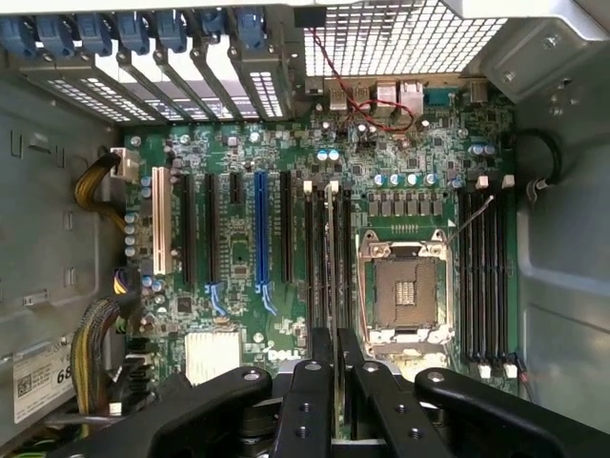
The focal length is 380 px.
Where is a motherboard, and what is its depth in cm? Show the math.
Location: (270, 231)
Opposite edges: (126, 244), (515, 239)
Apparent size = √((515 - 126)² + (244 - 239)²) = 389 px
Real size ≈ 31.8 cm
Depth = focal length × real size / apparent size = 380 × 31.8 / 389 = 31.1 cm
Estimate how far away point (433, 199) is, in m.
0.305
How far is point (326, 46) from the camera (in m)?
0.226
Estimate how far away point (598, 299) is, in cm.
21.5
